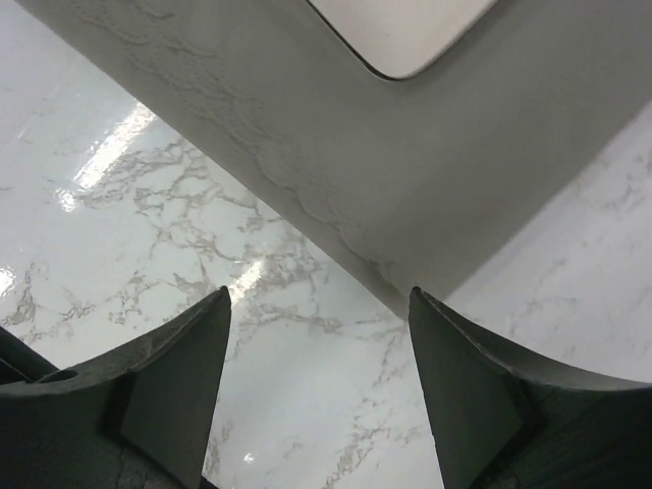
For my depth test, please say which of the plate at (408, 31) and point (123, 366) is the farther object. The plate at (408, 31).
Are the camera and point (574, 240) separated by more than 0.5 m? No.
